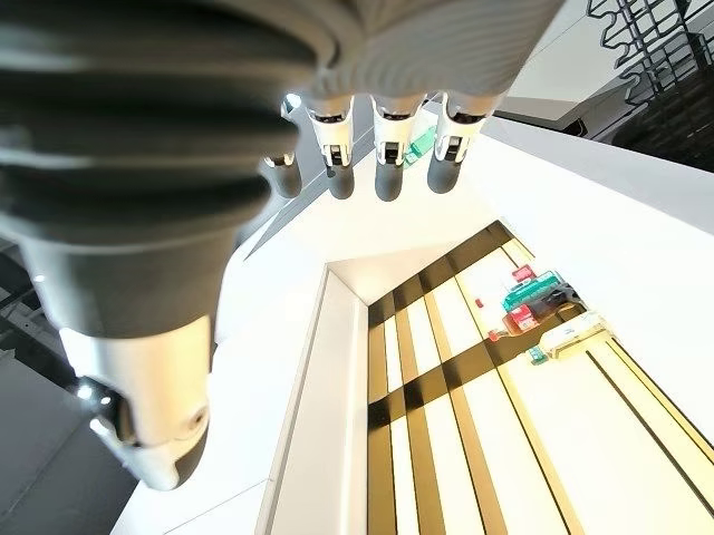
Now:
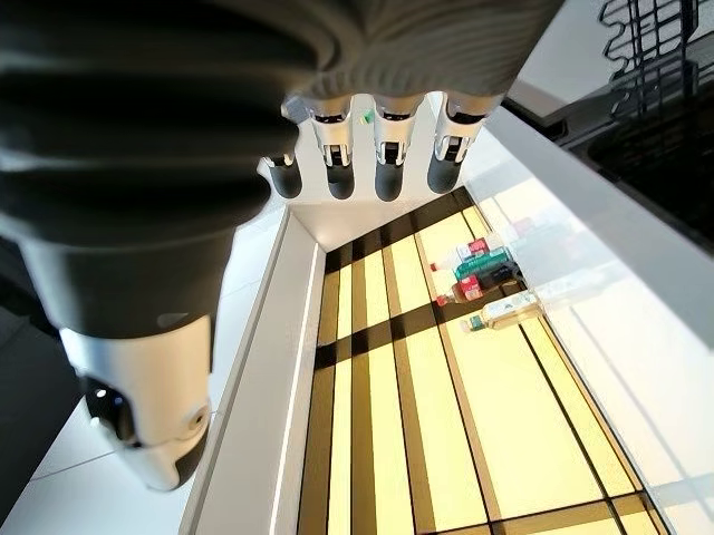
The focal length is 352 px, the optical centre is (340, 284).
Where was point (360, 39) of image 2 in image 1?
on the gripper
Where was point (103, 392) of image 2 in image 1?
on the gripper
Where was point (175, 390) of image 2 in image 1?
on the gripper
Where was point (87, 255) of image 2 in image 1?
on the gripper
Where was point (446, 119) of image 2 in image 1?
on the gripper
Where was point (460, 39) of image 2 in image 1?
on the gripper
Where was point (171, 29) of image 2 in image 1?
on the gripper
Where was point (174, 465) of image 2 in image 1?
on the gripper
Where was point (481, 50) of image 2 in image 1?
on the gripper
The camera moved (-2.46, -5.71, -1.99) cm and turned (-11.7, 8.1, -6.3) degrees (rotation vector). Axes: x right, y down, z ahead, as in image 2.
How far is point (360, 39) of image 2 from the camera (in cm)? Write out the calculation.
In image 1: it moves with the camera, so can't triangulate
Depth ≈ 6.6 cm
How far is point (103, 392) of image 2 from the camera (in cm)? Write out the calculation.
In image 1: it moves with the camera, so can't triangulate
Depth ≈ 7.1 cm
